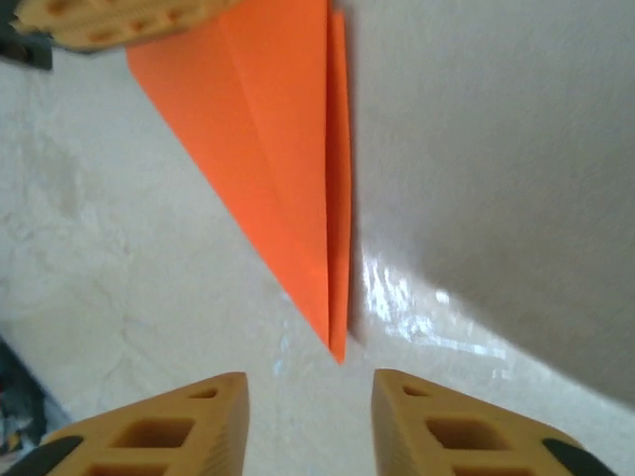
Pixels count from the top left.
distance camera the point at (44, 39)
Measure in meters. ~0.105 m
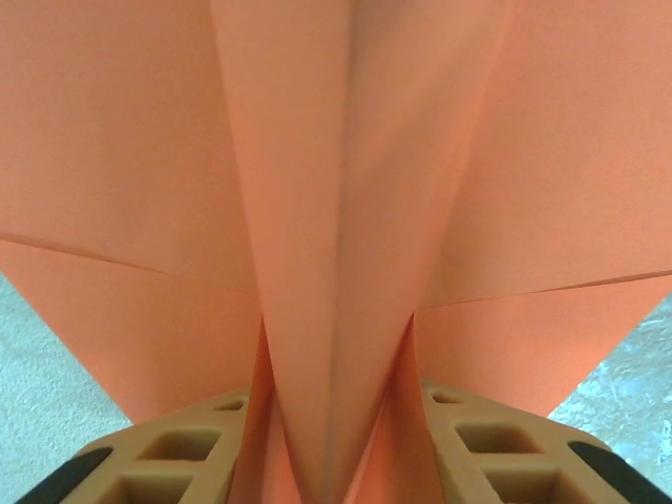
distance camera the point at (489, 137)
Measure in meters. ~0.075 m
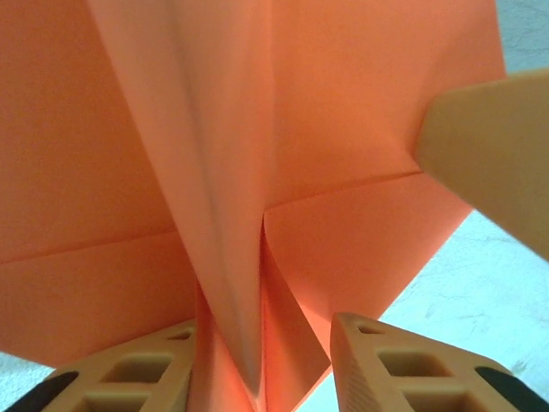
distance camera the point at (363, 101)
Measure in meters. ~0.076 m
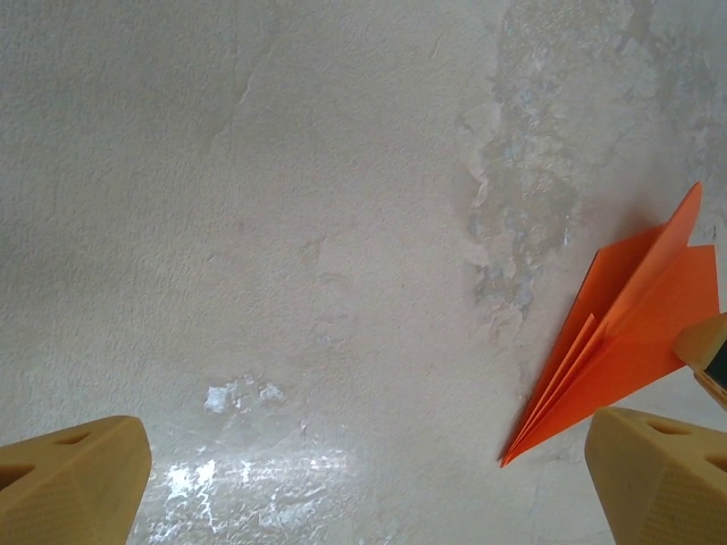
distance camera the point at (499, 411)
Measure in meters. ~0.233 m
